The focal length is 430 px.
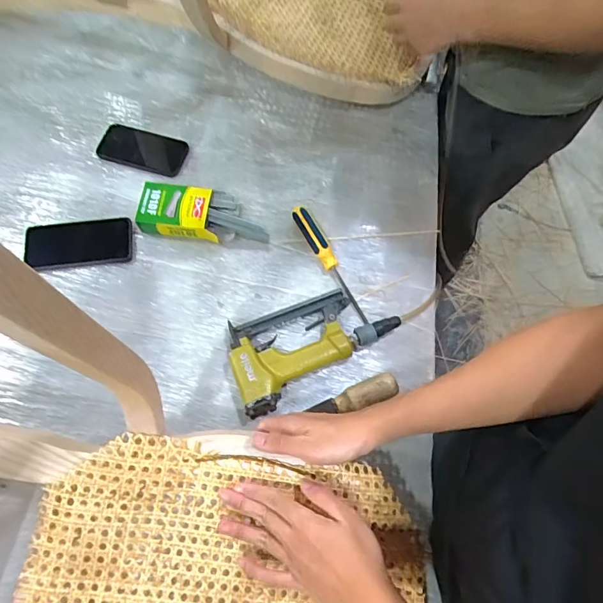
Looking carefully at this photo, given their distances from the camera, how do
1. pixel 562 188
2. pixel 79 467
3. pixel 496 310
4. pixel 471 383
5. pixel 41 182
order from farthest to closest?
pixel 562 188, pixel 496 310, pixel 41 182, pixel 79 467, pixel 471 383

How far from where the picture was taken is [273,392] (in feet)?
1.889

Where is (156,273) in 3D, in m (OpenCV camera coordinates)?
(-0.226, -0.043, 0.664)

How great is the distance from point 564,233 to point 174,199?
150.5 centimetres

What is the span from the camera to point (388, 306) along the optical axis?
2.186 feet

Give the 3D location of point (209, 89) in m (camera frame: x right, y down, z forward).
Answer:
(-0.168, -0.390, 0.784)

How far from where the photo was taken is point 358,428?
1.487 feet

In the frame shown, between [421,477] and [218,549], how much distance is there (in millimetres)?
292

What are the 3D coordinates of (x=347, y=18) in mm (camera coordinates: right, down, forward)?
(84, -520, 786)

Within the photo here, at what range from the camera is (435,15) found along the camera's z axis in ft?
1.807

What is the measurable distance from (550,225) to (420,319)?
123.8 cm

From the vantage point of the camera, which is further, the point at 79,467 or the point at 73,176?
the point at 73,176

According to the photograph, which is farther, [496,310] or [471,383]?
[496,310]

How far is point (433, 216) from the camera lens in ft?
2.391

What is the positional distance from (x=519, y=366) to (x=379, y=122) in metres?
0.549

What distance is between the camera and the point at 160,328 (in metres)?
0.635

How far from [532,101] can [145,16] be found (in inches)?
25.16

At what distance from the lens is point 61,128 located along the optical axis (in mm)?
744

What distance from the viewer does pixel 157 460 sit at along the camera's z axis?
1.518 feet

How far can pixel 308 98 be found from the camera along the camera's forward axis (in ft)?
2.553

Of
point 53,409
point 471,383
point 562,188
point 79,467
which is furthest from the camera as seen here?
point 562,188

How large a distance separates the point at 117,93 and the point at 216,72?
0.182 m

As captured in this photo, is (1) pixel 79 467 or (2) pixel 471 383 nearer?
(2) pixel 471 383
